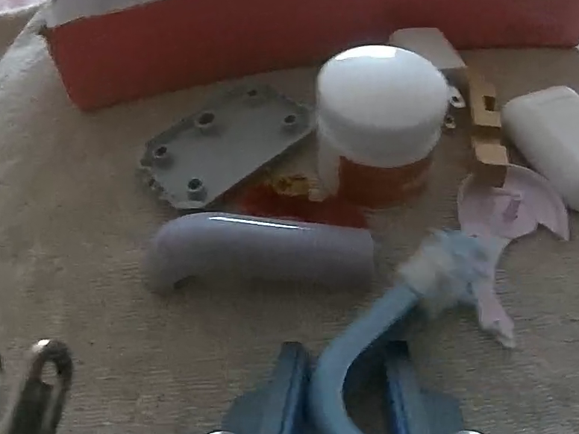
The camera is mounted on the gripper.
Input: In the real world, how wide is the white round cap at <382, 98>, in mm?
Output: 39
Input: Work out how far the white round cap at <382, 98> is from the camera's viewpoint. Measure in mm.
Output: 130
